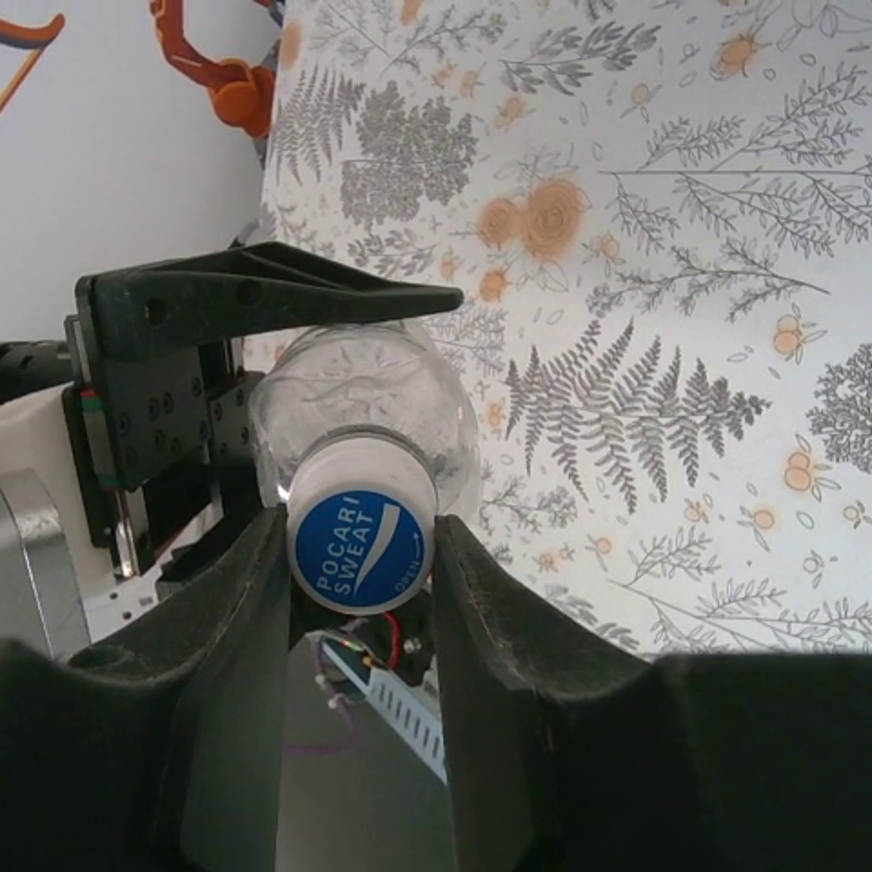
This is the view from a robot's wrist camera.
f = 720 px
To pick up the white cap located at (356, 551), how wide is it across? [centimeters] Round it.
The width of the white cap located at (356, 551) is 3 centimeters.
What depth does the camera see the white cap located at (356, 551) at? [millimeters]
From the lens, the white cap located at (356, 551) is about 133 millimeters away.
